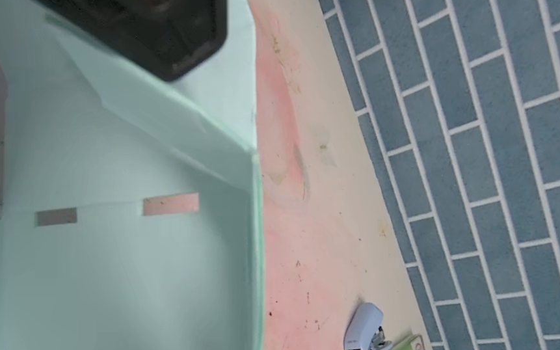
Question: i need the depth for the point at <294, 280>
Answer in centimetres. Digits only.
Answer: 38.6

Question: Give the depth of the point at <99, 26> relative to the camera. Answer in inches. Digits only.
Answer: 2.8

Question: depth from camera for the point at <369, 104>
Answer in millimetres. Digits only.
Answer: 632

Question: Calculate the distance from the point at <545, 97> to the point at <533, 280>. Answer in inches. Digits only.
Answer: 8.5

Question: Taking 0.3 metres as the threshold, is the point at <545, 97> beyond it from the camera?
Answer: Yes.

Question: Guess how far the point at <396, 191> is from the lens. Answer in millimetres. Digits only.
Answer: 641

